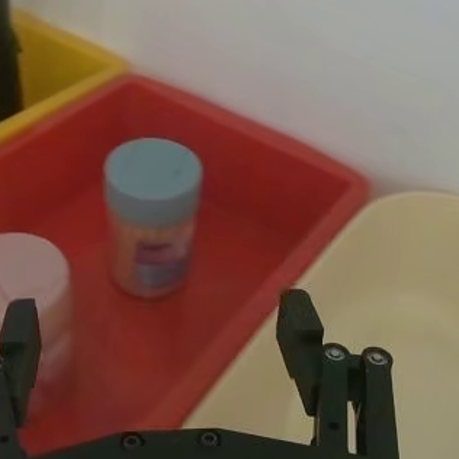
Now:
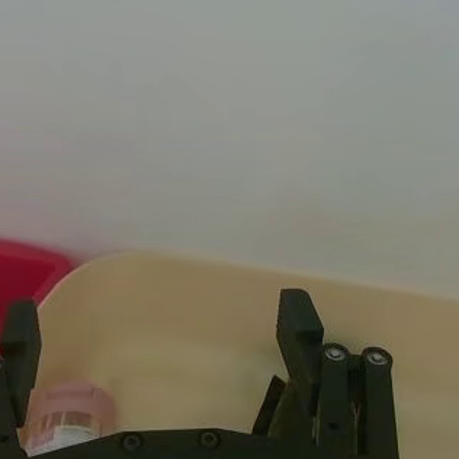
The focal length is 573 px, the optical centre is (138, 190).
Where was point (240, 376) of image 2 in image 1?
out of view
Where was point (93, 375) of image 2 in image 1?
[351, 320]
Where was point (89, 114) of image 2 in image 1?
out of view
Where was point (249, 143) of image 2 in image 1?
out of view
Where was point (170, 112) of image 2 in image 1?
out of view
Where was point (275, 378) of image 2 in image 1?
out of view
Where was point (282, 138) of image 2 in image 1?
out of view
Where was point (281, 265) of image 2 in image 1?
out of view
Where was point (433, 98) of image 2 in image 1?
out of view
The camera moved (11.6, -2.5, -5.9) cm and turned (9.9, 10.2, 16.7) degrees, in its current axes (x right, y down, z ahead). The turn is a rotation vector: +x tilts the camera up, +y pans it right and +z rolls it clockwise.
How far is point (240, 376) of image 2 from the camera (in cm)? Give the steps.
Match in image 1: out of view, so can't triangulate
Estimated depth ≈ 36.9 cm
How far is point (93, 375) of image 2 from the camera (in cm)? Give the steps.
Match in image 1: (351, 320)
Lens distortion: small
Without the rotation = (351, 320) rotated by (-9.9, -10.2, -16.7) degrees = (291, 365)
Disparity in x = 291 - 93 = 198 px
Pixels from centre = 291 - 138 = 153 px
Depth = (focal length · move right - pixels from centre · move ahead) / disparity = (573 · 11.6 - 153 · (-5.9)) / 198 = (6646.8 - (-902.7)) / 198 = 7549.5 / 198 = 38.1 cm
